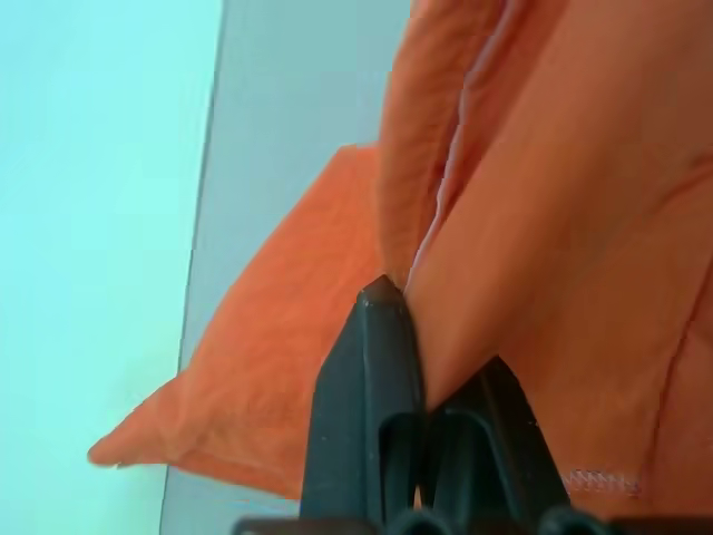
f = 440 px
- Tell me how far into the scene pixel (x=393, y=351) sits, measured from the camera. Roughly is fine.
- It's about 0.07 m away.
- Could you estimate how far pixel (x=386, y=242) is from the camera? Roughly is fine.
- I'd say 0.09 m.
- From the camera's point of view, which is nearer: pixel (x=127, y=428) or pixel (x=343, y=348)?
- Pixel (x=343, y=348) is nearer the lens.
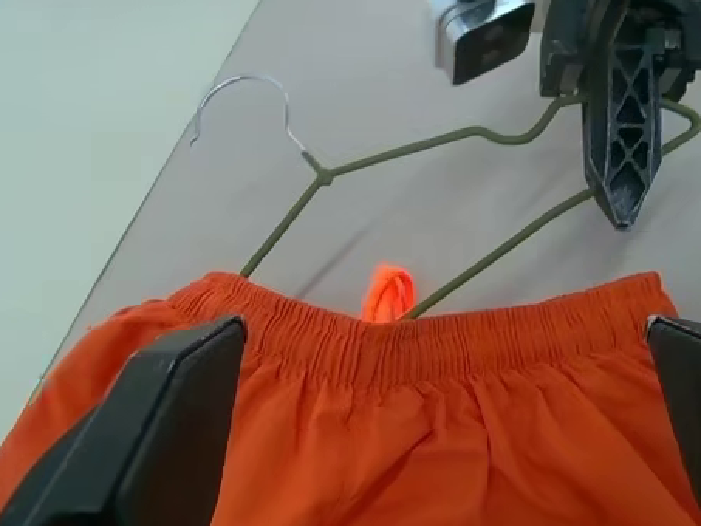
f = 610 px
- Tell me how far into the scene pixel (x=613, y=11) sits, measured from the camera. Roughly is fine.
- It's about 0.23 m away.
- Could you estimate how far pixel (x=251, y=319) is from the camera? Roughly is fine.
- I'd say 0.28 m.
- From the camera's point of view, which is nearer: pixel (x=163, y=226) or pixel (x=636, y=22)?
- Pixel (x=636, y=22) is nearer the lens.
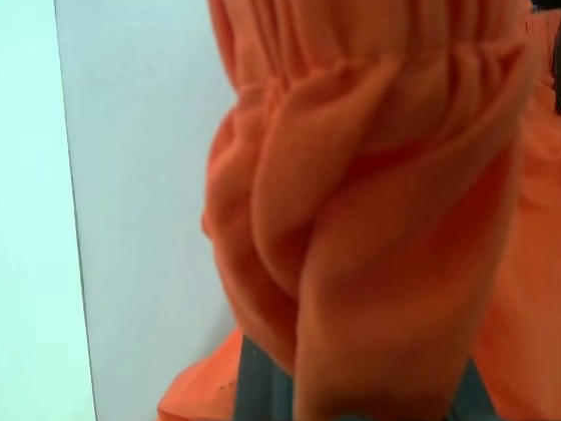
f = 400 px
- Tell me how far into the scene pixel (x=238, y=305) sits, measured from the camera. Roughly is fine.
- It's about 0.07 m away.
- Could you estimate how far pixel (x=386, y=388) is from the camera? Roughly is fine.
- I'd say 0.06 m.
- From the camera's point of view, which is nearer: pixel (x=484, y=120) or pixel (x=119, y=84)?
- Pixel (x=484, y=120) is nearer the lens.
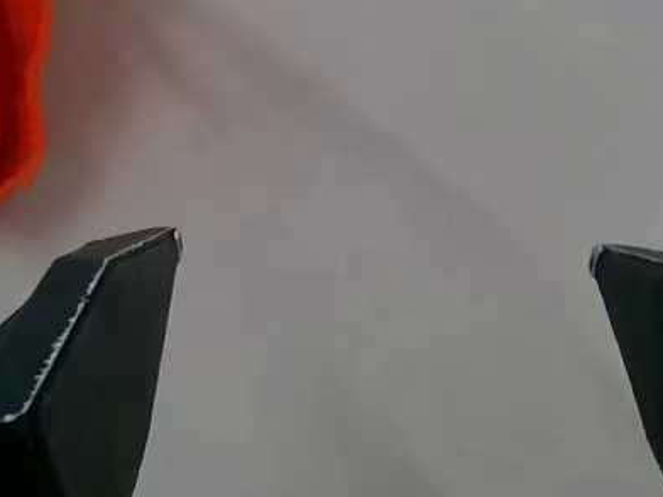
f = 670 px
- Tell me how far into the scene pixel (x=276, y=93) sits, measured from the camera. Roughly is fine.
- It's about 0.24 m away.
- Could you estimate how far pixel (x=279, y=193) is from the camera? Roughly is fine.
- I'd say 0.21 m.
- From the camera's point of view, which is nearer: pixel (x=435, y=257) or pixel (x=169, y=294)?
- Pixel (x=169, y=294) is nearer the lens.
